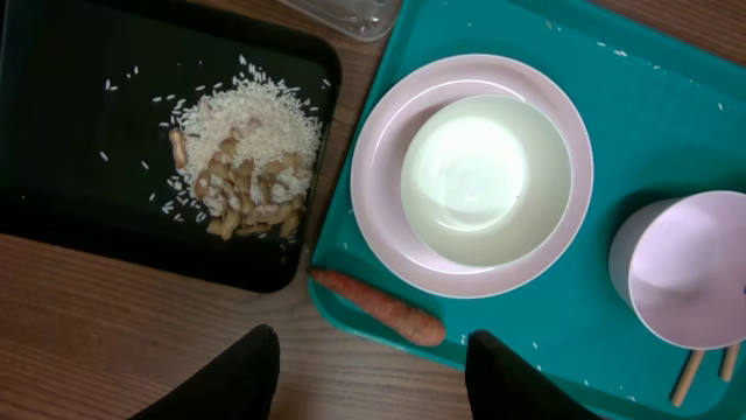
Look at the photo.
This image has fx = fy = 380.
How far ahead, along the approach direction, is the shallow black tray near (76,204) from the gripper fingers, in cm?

~20.4 centimetres

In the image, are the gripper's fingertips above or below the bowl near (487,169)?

Below

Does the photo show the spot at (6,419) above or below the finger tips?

Below

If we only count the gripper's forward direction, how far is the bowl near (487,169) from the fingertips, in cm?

~21.3 centimetres

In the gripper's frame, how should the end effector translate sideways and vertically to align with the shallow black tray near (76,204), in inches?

Left: 9.5 inches, then down: 2.2 inches

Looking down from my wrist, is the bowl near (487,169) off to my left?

Nope

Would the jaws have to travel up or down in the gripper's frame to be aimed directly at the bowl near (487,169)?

Down

